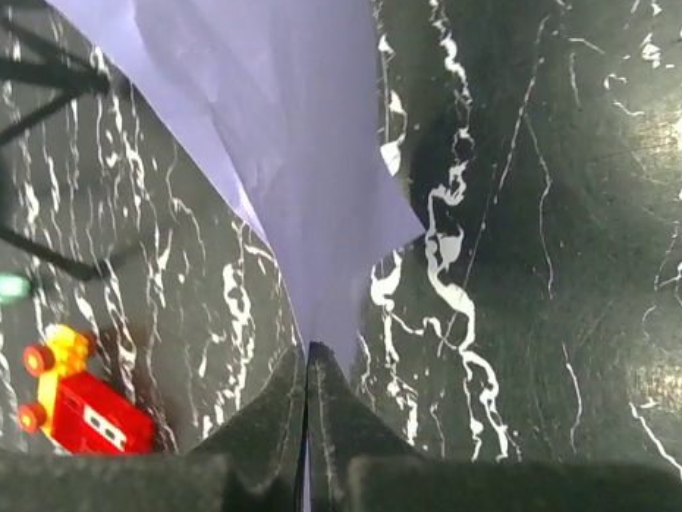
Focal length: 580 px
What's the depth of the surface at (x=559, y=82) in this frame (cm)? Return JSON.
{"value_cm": 27.4}

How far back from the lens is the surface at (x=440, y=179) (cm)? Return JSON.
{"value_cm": 31.4}

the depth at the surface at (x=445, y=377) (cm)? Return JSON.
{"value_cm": 32.1}

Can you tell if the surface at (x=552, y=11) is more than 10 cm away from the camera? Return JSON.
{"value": true}

